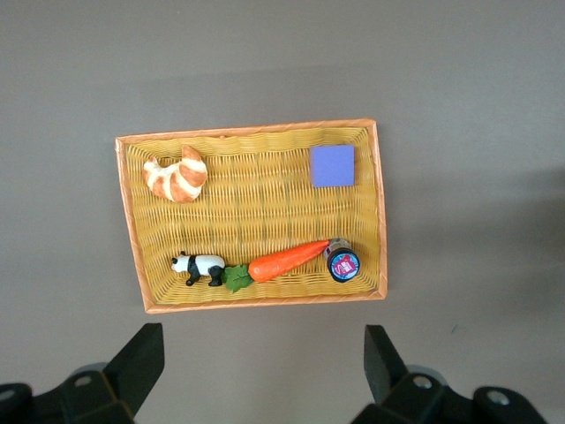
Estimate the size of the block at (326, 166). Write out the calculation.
Physical size ≈ 6.6 cm
Edges: (310, 166), (354, 166)
Size in the image = 354 − 310 = 44 px
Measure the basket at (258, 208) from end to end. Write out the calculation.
Physical size ≈ 39.8 cm
Edges: (127, 225), (384, 207)
Size in the image = √((384 − 127)² + (225 − 207)²) = 258 px
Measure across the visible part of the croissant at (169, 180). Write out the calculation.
Physical size ≈ 9.6 cm
Edges: (149, 188), (205, 167)
Size in the image = √((205 − 149)² + (188 − 167)²) = 60 px
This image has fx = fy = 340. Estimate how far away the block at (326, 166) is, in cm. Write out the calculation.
Depth = focal length × physical size / size in the image = 340 × 6.6 / 44 = 51.0 cm
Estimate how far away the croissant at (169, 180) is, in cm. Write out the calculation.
Depth = focal length × physical size / size in the image = 340 × 9.6 / 60 = 54.4 cm
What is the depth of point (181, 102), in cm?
56.5
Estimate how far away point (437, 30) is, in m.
0.547
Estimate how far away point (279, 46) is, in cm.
55.1
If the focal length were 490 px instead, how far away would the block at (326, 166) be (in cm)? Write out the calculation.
Depth = focal length × physical size / size in the image = 490 × 6.6 / 44 = 73.5 cm
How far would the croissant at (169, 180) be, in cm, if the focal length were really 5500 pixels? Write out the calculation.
Depth = focal length × physical size / size in the image = 5500 × 9.6 / 60 = 880.0 cm
